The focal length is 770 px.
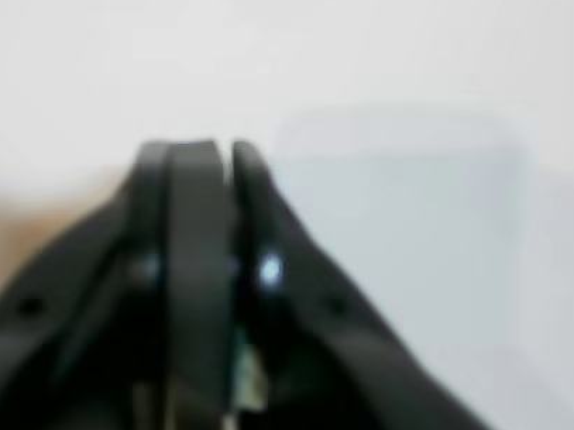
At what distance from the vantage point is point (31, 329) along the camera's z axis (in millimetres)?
80

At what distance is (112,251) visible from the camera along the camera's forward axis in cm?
9.6

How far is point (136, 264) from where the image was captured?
0.095 m

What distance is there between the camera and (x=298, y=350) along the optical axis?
8.8 cm

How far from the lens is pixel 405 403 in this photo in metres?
0.074

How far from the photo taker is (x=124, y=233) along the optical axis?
0.098m

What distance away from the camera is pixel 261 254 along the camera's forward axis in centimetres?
9.7

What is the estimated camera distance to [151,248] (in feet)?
0.322
